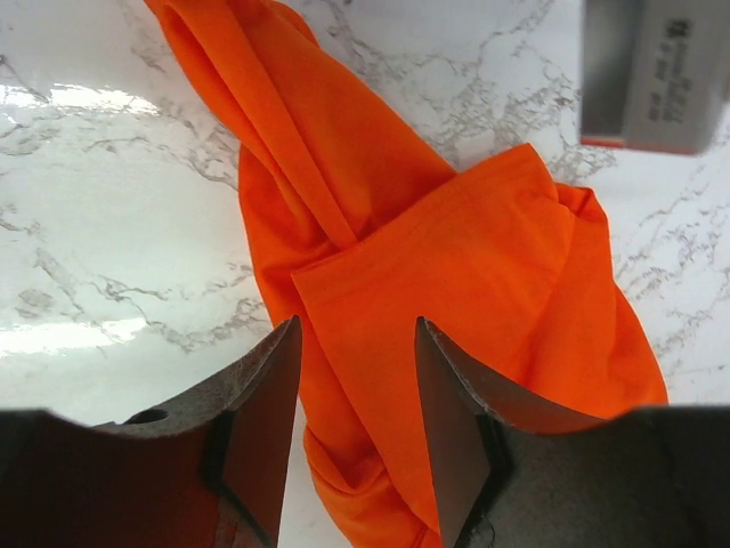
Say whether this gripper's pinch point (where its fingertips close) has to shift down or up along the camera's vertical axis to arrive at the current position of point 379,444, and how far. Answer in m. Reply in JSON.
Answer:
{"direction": "down", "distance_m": 0.060}

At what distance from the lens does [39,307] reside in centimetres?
18.4

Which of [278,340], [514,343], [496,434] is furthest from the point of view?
[514,343]

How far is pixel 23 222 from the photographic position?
17.9 cm

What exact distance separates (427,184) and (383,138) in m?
0.032

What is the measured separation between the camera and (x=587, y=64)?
81 millimetres

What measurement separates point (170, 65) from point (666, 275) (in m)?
0.331

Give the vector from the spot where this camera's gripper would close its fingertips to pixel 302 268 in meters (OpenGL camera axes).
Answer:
(-0.024, 0.023, -0.041)

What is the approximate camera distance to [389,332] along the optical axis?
8.29 inches

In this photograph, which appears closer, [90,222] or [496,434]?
[496,434]

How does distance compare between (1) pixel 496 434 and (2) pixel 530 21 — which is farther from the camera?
(2) pixel 530 21

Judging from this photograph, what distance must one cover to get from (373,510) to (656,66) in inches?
8.35

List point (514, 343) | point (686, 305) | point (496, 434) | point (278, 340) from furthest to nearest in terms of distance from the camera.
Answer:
1. point (686, 305)
2. point (514, 343)
3. point (278, 340)
4. point (496, 434)

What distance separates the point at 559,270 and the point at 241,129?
171 millimetres

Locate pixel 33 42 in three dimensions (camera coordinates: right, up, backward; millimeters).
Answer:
(-129, 91, -172)

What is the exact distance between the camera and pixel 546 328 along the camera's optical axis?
23.6cm

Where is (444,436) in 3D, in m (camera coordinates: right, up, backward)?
(0.019, -0.038, -0.104)

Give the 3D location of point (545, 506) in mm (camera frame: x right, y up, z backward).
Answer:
(22, -28, -54)

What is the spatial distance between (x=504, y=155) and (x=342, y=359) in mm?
132

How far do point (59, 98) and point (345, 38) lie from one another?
4.97 inches

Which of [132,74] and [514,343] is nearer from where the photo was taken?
[132,74]

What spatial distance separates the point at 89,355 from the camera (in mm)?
193

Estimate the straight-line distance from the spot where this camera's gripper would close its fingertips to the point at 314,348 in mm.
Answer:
60

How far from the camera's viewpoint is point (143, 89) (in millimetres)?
187

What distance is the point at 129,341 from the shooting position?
0.198 metres

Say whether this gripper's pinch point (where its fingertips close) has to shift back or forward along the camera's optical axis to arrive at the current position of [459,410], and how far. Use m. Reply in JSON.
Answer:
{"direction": "back", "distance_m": 0.061}

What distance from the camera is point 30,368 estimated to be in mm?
186
